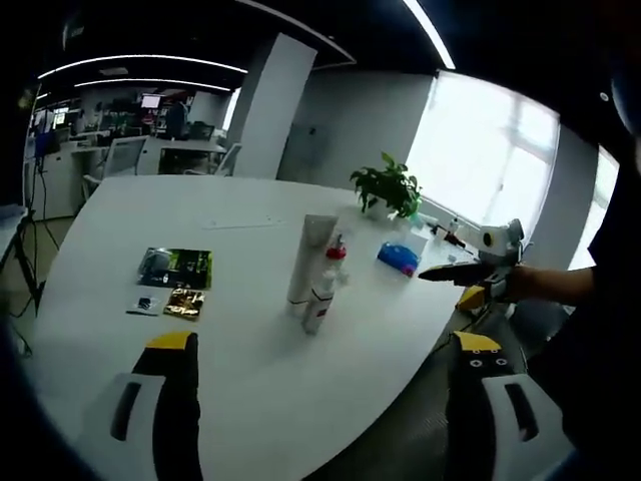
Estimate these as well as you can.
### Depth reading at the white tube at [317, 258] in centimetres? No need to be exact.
32

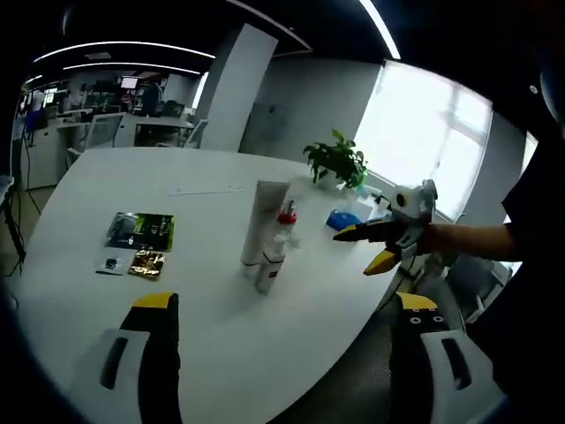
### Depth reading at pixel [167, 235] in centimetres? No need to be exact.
34

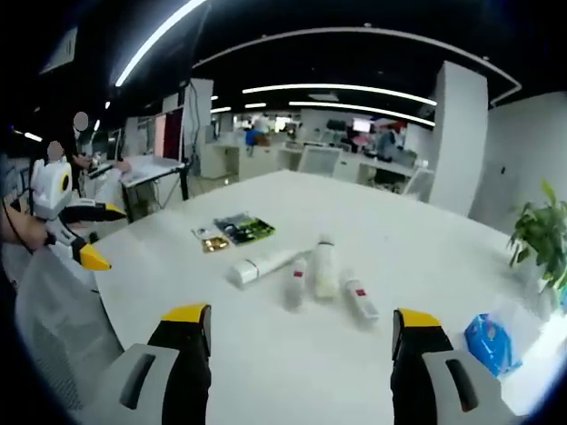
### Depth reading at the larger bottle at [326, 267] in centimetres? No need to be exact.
33

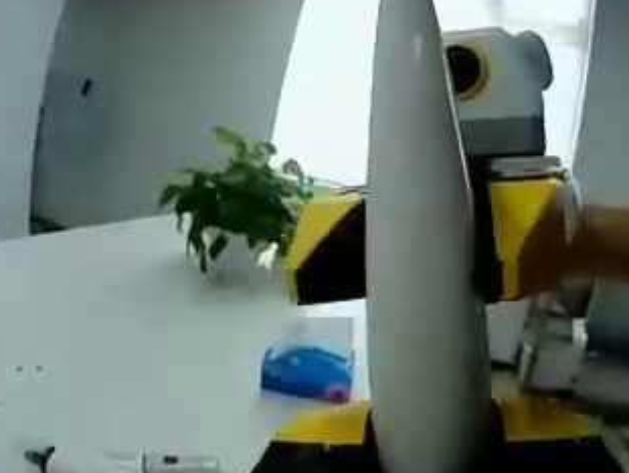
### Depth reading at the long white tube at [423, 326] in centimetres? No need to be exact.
8

